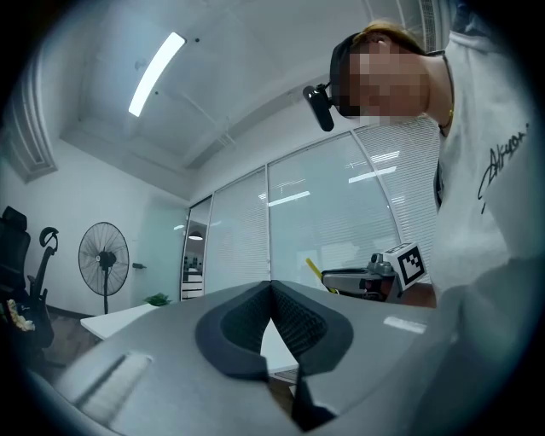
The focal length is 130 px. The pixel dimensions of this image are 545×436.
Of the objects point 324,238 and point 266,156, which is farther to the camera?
point 266,156

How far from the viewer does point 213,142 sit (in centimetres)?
243.9

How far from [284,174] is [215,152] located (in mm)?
2184

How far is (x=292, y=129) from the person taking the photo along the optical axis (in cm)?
164.6

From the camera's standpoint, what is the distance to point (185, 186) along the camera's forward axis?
2.67m

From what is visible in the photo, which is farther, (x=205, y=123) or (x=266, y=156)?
(x=205, y=123)

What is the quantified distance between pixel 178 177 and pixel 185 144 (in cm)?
77.5

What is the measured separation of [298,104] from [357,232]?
2.32m

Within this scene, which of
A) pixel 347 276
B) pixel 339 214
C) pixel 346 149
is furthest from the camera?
pixel 346 149

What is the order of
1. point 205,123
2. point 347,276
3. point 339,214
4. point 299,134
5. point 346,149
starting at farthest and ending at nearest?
point 205,123 → point 299,134 → point 346,149 → point 339,214 → point 347,276

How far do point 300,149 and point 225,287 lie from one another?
1.88 metres

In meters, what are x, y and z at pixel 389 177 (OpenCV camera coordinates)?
(1.011, -0.348, 0.863)

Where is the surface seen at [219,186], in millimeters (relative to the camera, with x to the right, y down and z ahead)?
(-893, -535, 2057)

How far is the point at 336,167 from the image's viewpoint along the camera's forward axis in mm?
1154

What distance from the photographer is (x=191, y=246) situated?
2.39m

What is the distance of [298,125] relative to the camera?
1.62m

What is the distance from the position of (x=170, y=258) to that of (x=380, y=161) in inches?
131.74

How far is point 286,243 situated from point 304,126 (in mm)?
1593

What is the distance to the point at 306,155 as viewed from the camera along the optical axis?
1384mm

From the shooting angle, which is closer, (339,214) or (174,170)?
(339,214)

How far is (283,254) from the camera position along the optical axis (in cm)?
115.1

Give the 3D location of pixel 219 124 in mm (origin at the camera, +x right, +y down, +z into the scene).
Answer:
(-951, -1691, 1923)

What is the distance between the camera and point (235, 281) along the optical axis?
4.316 feet
